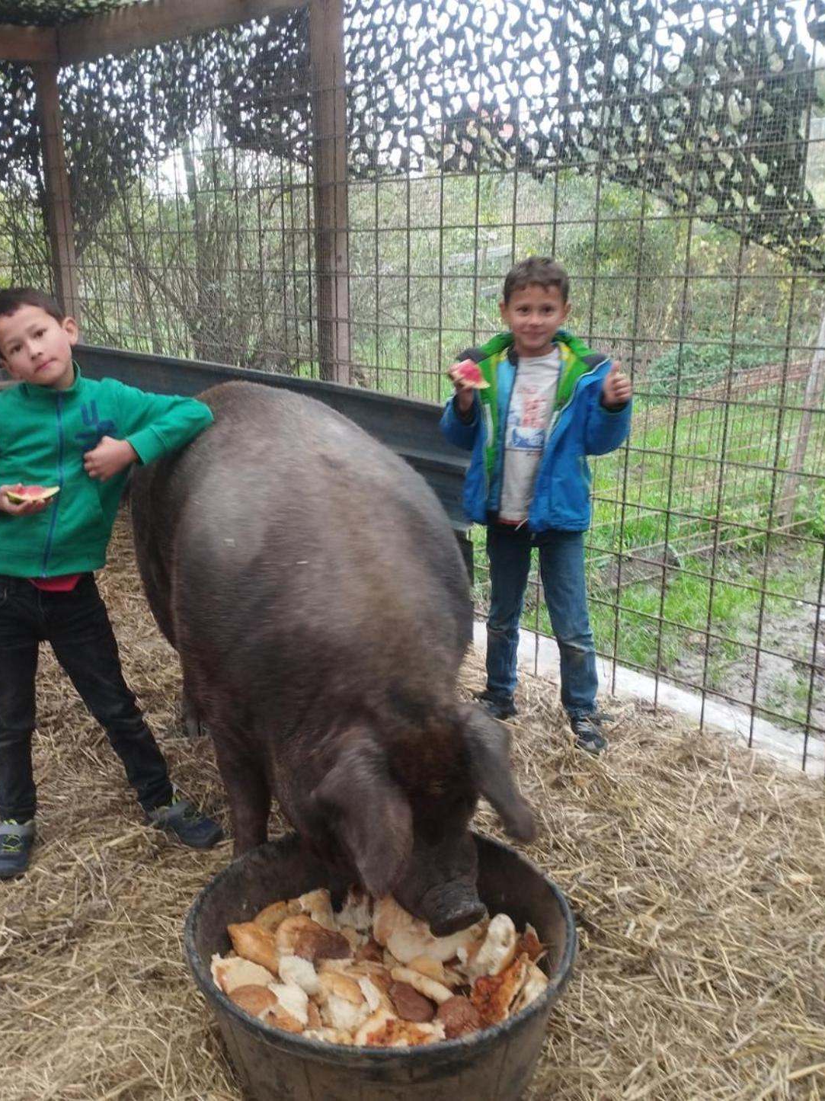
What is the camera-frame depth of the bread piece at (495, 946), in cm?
255.1
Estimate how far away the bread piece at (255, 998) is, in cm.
239.6
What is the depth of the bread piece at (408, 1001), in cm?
249.6
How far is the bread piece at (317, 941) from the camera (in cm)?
266.6
